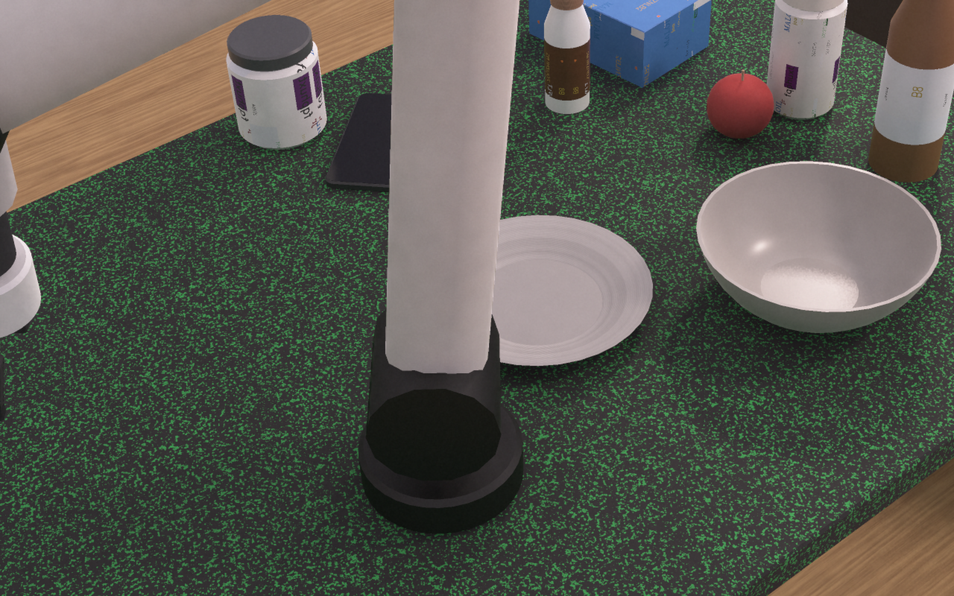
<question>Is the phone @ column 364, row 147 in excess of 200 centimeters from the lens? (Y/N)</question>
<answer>N.</answer>
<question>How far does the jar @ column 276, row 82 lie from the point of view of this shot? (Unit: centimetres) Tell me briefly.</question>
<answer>It's about 130 centimeters away.</answer>
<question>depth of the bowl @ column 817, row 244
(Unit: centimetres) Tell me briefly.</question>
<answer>The camera is 121 centimeters from the bowl @ column 817, row 244.</answer>
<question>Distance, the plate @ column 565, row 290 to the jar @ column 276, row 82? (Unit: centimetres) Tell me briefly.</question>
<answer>33 centimeters</answer>
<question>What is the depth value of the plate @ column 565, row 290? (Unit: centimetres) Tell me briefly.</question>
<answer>Estimated at 118 centimeters.</answer>
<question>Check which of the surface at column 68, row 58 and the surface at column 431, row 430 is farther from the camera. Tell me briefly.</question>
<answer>Probably the surface at column 431, row 430.</answer>
